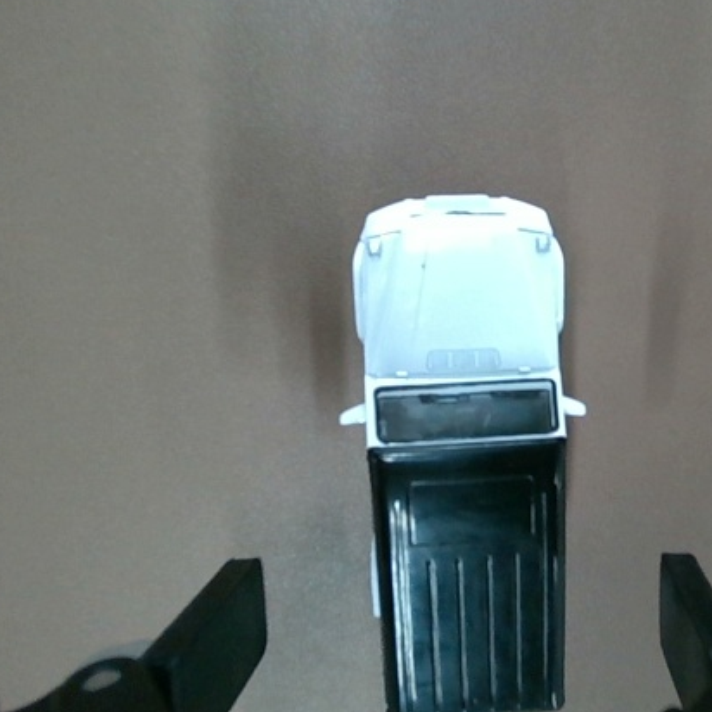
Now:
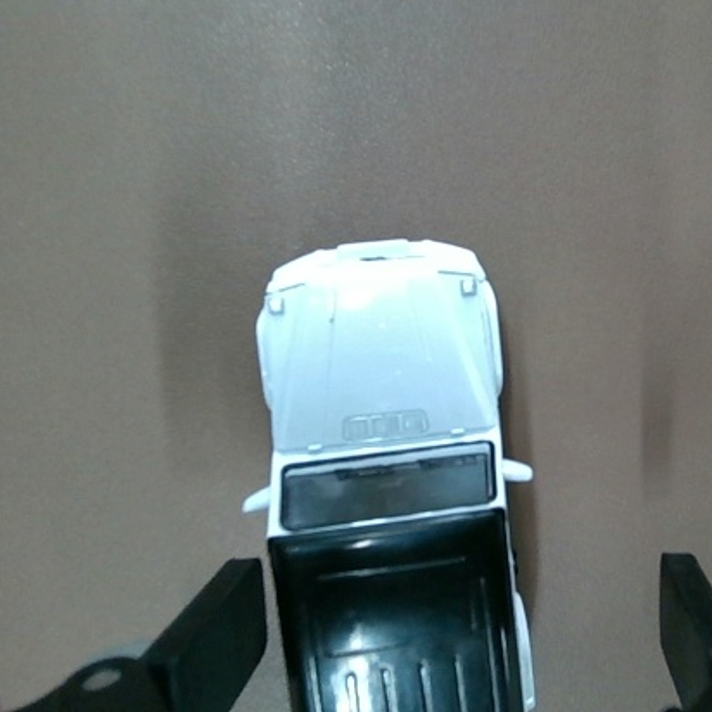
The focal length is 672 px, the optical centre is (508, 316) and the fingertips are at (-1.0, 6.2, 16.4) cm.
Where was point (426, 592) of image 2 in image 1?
[496, 501]
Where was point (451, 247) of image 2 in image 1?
[527, 206]
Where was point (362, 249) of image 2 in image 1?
[447, 202]
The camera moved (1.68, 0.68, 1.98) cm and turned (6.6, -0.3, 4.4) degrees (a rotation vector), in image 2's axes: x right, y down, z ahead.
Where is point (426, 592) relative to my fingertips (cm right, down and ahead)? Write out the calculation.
Same point in image 1: (496, 501)
Lens distortion: small
With the camera's turn undone = (496, 501) rotated by (-6.6, 0.3, -4.4) degrees = (517, 588)
Parallax in x = 517 - 426 = 91 px
Pixels from centre = 517 - 508 = 9 px
Depth = (focal length · move right - pixels from centre · move ahead) / parallax = (672 · 1.68 - 9 · 1.98) / 91 = (1128.96 - 17.82) / 91 = 1111.14 / 91 = 12.2 cm
Right of the camera = (x - centre x) · depth / focal length = (426 - 508) · 12.2 / 672 = -1.5 cm
Down from the camera = (y - centre y) · depth / focal length = (592 - 316) · 12.2 / 672 = 5.0 cm
From the fingertips = (right, down, depth) - fingertips = (-1.5, 5.0, 12.2) - (-1.0, 6.2, 16.4) = (-0.5, -1.2, -4.2) cm
Between the fingers? maybe
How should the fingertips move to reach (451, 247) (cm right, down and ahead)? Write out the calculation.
Same point in image 1: (527, 206)
Lens distortion: small
With the camera's turn undone = (527, 206) rotated by (-6.6, 0.3, -4.4) degrees = (525, 283)
Parallax in x = 525 - 451 = 74 px
Pixels from centre = 525 - 508 = 17 px
Depth = (focal length · move right - pixels from centre · move ahead) / parallax = (672 · 1.68 - 17 · 1.98) / 74 = (1128.96 - 33.66) / 74 = 1095.3 / 74 = 14.8 cm
Right of the camera = (x - centre x) · depth / focal length = (451 - 508) · 14.8 / 672 = -1.3 cm
Down from the camera = (y - centre y) · depth / focal length = (247 - 316) · 14.8 / 672 = -1.5 cm
From the fingertips = (right, down, depth) - fingertips = (-1.3, -1.5, 14.8) - (-1.0, 6.2, 16.4) = (-0.3, -7.7, -1.6) cm
Between the fingers? no
